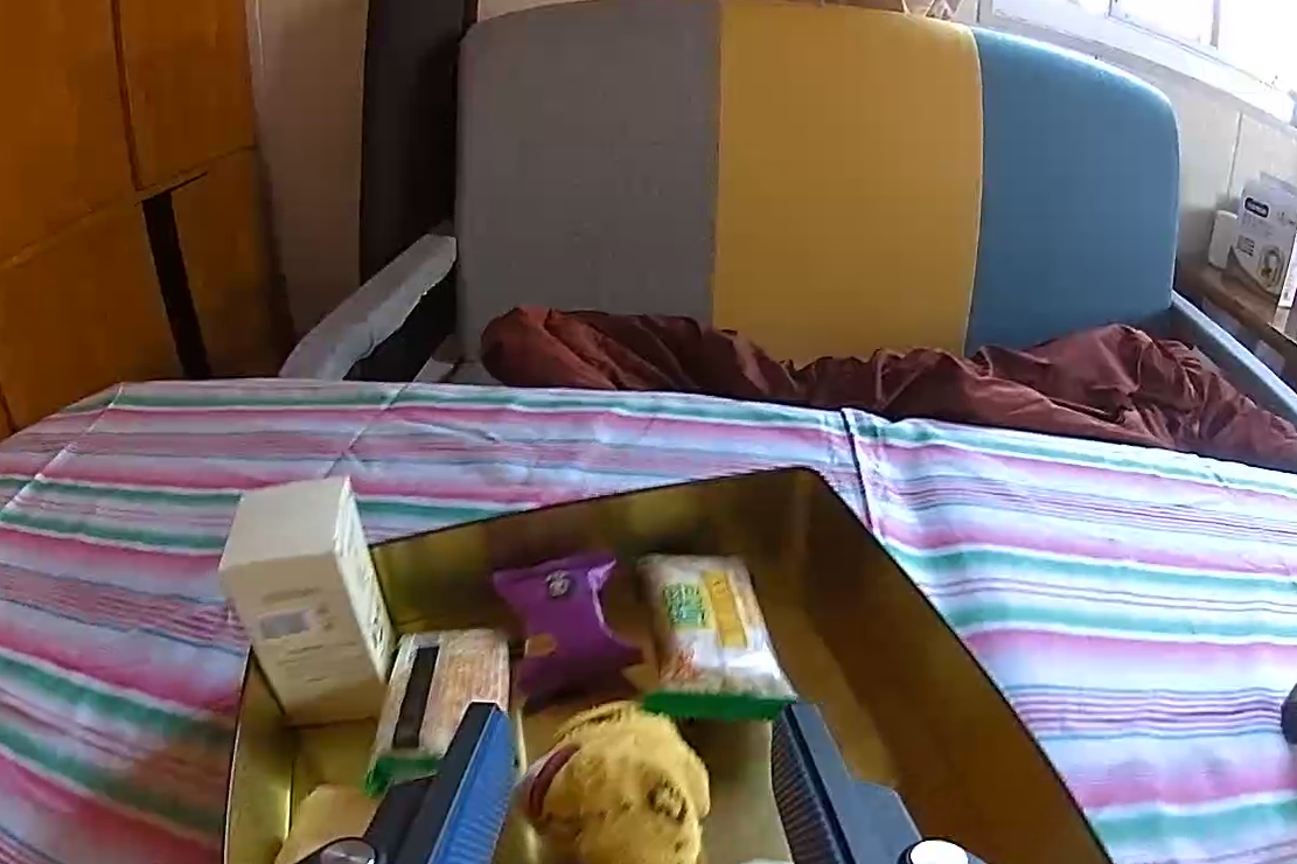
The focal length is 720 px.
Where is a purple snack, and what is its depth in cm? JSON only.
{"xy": [574, 649], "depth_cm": 30.5}
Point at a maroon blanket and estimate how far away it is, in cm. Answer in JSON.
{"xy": [1132, 385], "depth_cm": 60.3}
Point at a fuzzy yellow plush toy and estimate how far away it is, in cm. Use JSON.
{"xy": [620, 792], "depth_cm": 21.4}
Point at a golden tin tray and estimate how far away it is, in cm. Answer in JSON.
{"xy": [866, 649], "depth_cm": 32.3}
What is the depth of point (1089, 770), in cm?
26.2
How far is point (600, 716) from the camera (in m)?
0.264
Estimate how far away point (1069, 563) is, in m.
0.376
